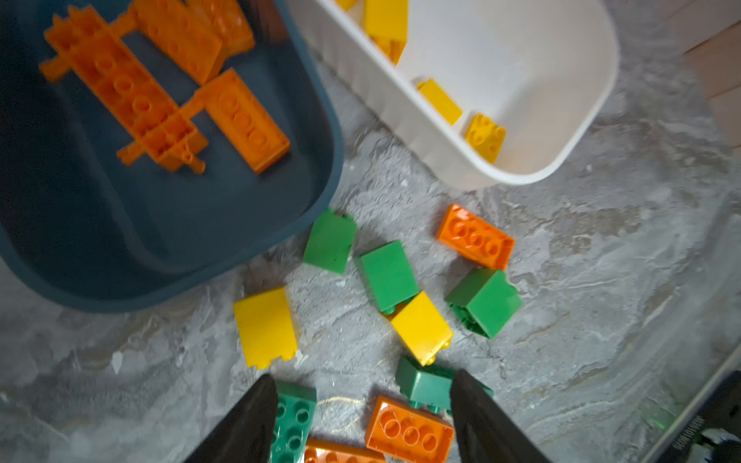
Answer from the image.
Were the photo printed and hung upside down on a wall, which of the large green brick seen at (484, 301) or the small yellow plastic brick seen at (438, 98) would be seen nearer the floor? Return JSON.
Answer: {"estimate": "the small yellow plastic brick"}
Would nudging the camera rightward bring the white container seen at (521, 60) closer to the middle of the view? Return JSON.
Answer: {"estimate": "yes"}
From the camera's viewpoint, on which side of the small yellow plastic brick seen at (438, 98) is the yellow lego seen at (261, 311) located: left or right? Return JSON.
Answer: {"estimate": "left"}
When the small yellow plastic brick seen at (438, 98) and the yellow lego seen at (261, 311) are slid together sideways, which edge of the yellow lego seen at (261, 311) makes contact, right or left? Return JSON.
Answer: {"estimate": "right"}
Ranking the objects by how close they appear to the image's bottom edge, closest first, does the yellow lego seen at (261, 311) rank above the small yellow plastic brick seen at (438, 98)? Return JSON.
Answer: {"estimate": "yes"}
